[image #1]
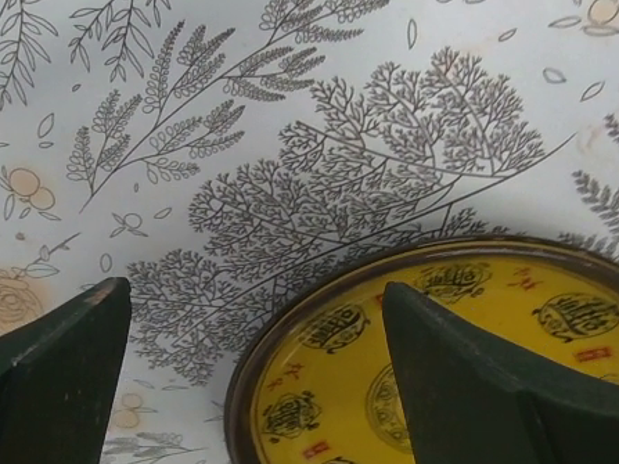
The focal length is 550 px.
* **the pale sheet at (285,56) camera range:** 15 cm.
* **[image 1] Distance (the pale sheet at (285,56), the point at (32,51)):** 7 cm.
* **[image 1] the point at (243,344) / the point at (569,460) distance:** 15 cm.
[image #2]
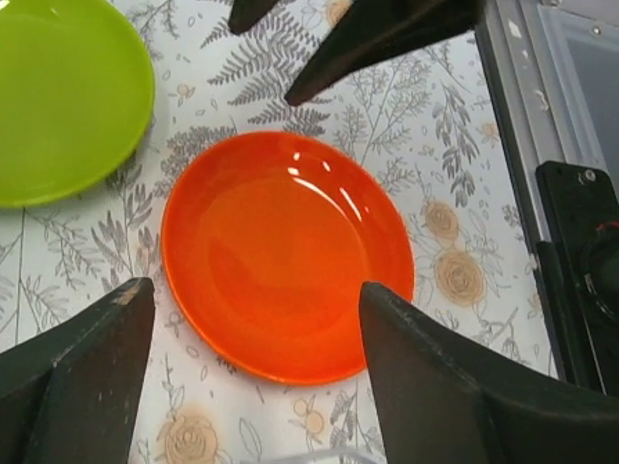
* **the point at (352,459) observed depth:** 29 cm.
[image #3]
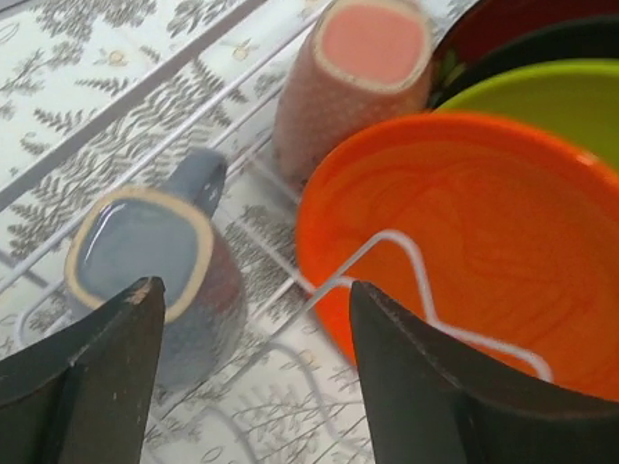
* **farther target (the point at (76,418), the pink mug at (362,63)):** The pink mug at (362,63).
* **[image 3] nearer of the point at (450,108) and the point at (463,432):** The point at (463,432).
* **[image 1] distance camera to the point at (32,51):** 15 cm.
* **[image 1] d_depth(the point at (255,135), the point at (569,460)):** 10 cm.
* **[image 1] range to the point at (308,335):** 18 cm.
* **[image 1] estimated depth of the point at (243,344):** 20 cm.
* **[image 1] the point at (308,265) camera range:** 18 cm.
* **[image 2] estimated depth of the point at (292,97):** 22 cm.
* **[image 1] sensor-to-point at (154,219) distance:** 17 cm.
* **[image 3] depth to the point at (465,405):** 7 cm.
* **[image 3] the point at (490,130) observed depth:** 18 cm.
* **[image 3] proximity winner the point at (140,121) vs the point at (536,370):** The point at (536,370).
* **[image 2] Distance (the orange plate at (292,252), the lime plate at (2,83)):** 19 cm.
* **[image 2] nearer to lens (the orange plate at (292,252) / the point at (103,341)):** The point at (103,341).
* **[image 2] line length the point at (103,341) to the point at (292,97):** 14 cm.
